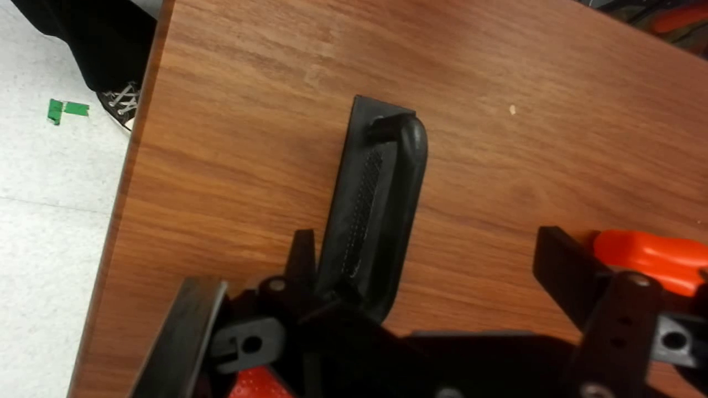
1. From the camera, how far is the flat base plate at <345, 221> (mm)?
That's 211 mm.
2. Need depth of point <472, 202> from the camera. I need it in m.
It's roughly 0.234 m from the lens.
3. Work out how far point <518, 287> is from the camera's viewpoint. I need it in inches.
It's 9.8 in away.
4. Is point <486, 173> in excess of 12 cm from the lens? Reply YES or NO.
YES
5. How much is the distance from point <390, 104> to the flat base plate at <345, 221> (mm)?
Estimated: 66 mm.
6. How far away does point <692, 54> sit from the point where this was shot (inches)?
I'd say 10.4 in.
